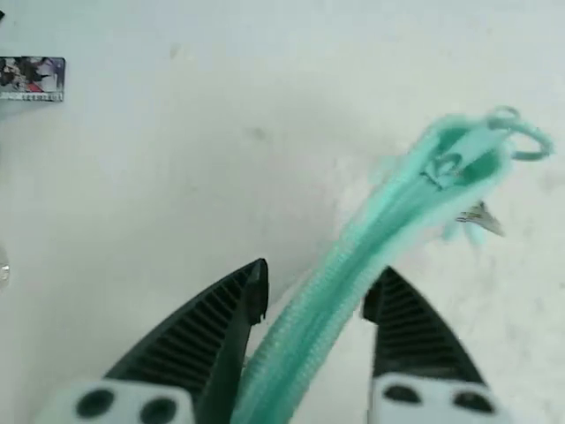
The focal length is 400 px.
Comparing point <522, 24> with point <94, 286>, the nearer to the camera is point <522, 24>.
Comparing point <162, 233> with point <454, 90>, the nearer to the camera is point <454, 90>.
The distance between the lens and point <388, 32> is 333 millimeters.
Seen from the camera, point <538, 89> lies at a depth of 296 millimeters.
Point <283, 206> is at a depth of 332 millimeters.
